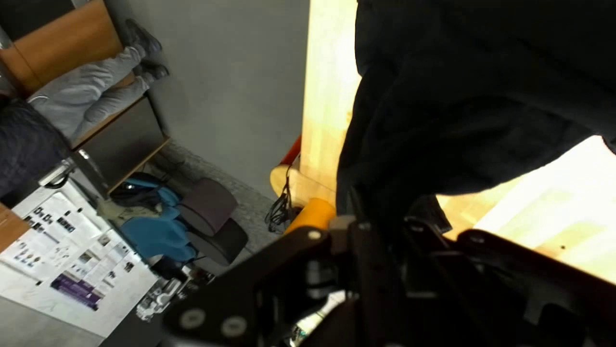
the point at <455, 83> further than 0.4 m from cam
(yes/no)
no
the point at <79, 74> further than 5 m from cam
(yes/no)
no
the point at <87, 26> further than 1.1 m from cam
(yes/no)
yes
the point at <170, 171> further than 8 m from cam
(yes/no)
no
the point at <290, 90> further than 1.5 m from cam
(yes/no)
yes
the point at <97, 31> further than 1 m from cam
(yes/no)
yes
Give me the depth of the point at <402, 16>.
about 0.17 m
I'd like to know the distance between the point at <170, 171> and the point at <455, 83>.
about 3.65 m
